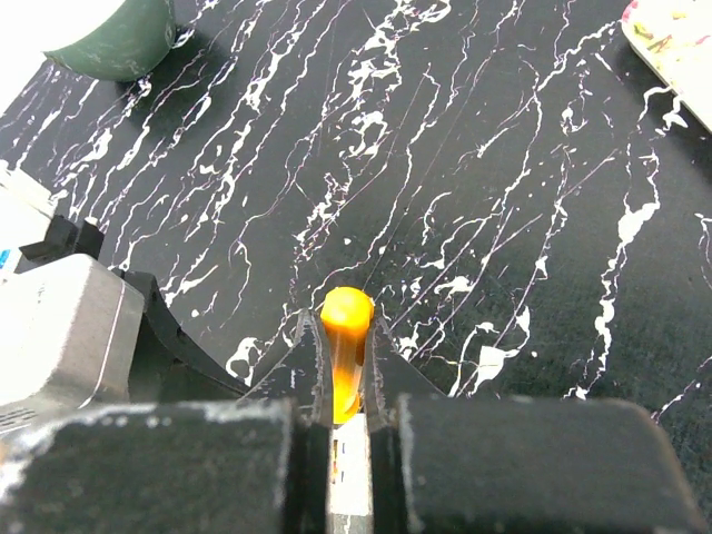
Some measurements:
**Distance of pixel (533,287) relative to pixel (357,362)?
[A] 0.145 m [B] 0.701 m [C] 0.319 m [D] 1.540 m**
A

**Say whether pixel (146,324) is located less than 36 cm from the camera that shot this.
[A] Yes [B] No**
A

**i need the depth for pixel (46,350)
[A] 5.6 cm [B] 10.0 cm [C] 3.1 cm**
B

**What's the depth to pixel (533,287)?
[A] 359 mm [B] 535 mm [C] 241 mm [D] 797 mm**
C

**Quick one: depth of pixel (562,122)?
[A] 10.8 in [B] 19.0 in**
A

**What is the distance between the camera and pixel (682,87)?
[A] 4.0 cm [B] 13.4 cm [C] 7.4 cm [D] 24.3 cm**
D

